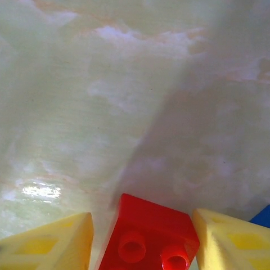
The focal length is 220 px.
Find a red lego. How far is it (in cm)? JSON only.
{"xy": [150, 239], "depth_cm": 7.9}
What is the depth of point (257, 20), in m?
0.081
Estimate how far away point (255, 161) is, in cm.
9.2
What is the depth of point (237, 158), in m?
0.092
